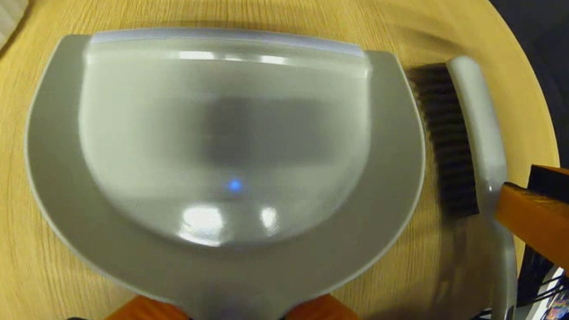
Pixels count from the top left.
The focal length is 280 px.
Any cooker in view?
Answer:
No.
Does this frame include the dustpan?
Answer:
Yes.
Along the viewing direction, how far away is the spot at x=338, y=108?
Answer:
15.6 cm.
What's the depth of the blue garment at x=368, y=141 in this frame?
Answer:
I can't spot any blue garment.
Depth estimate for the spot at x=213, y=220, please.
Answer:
12.8 cm.
